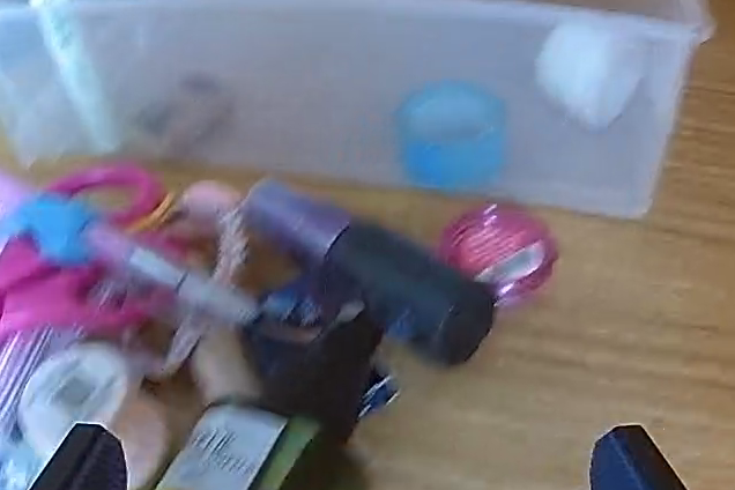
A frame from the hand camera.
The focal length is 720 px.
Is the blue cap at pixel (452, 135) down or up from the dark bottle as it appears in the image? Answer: up
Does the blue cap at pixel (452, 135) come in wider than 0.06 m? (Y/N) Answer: N
